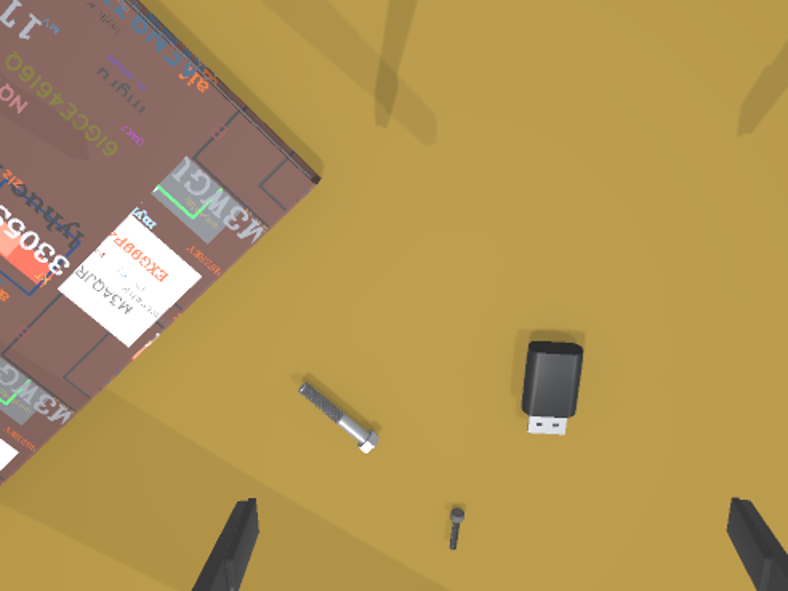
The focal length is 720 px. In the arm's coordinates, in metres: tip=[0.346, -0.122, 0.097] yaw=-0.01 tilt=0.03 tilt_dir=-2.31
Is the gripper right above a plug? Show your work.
Plug: pixel (551, 385)
Where the gripper would land: (482, 299)
Offset right in the picture ≈ 0.026 m
Offset up in the picture ≈ -0.030 m
Picture right, in the arm's axes = (cos(yaw), sin(yaw)) = (cos(-0.01), sin(-0.01)) = (1.000, -0.010)
Picture up, in the arm's axes = (-sin(yaw), cos(yaw)) = (0.010, 1.000)
Move = offset right × picture right + offset up × picture up = 0.026 × (1.000, -0.010) + (-0.030) × (0.010, 1.000) = (0.026, -0.030) m
New position = tip + move = (0.346, -0.122) + (0.026, -0.030) = (0.372, -0.152) m
Distance to move = √(0.026² + (-0.030)²) = 0.040 m
Lined up (within 0.02 m)? 0.040 ≥ 0.02, so no
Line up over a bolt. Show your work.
Bolt: pixel (340, 418)
Where the gripper would land: (482, 299)
Offset right in the picture ≈ -0.053 m
Offset up in the picture ≈ -0.048 m
Picture right, in the arm's axes = (cos(yaw), sin(yaw)) = (cos(-0.01), sin(-0.01)) = (1.000, -0.010)
Picture up, in the arm's axes = (-sin(yaw), cos(yaw)) = (0.010, 1.000)
Move = offset right × picture right + offset up × picture up = -0.053 × (1.000, -0.010) + (-0.048) × (0.010, 1.000) = (-0.053, -0.047) m
New position = tip + move = (0.346, -0.122) + (-0.053, -0.047) = (0.293, -0.169) m
Distance to move = √((-0.053)² + (-0.047)²) = 0.071 m
Already lined up (within 0.02 m)? 0.071 ≥ 0.02, so no
